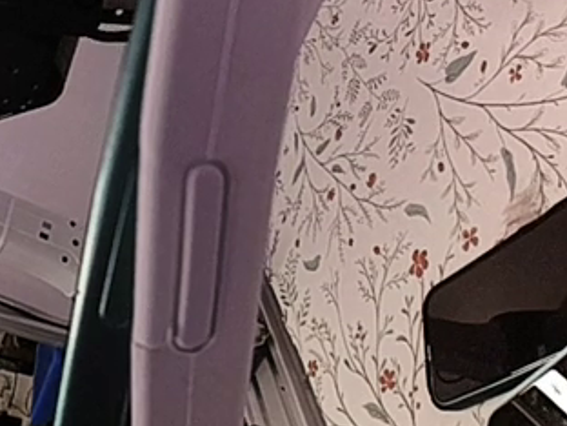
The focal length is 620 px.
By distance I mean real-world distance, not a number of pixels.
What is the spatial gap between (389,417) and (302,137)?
311 millimetres

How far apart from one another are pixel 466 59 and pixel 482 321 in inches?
7.21

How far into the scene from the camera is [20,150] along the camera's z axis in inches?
28.34

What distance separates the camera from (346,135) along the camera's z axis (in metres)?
0.53

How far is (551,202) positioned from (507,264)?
0.130ft

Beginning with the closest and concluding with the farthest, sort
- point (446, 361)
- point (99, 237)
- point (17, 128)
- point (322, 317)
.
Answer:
point (99, 237) < point (446, 361) < point (322, 317) < point (17, 128)

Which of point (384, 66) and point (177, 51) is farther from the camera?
point (384, 66)

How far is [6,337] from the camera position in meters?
1.29

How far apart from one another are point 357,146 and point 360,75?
7.0cm

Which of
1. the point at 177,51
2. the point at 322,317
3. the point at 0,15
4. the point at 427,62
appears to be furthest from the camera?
the point at 322,317

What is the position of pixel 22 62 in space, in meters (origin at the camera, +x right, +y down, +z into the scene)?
(-0.119, -0.068, 0.261)

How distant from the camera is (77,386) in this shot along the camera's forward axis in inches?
2.90

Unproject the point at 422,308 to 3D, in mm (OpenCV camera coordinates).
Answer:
(83, 57, 361)

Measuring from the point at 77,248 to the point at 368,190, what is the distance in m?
0.24

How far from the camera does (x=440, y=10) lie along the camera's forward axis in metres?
0.44

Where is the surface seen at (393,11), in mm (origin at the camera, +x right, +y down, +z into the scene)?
(97, -169, 508)

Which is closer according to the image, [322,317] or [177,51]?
[177,51]

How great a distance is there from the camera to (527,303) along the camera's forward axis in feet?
0.96

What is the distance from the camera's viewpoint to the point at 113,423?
2.95 inches

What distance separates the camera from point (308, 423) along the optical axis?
0.45 m

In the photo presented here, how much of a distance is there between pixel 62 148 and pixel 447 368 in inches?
22.36

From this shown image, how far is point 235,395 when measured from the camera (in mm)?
63

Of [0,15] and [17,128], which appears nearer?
[0,15]
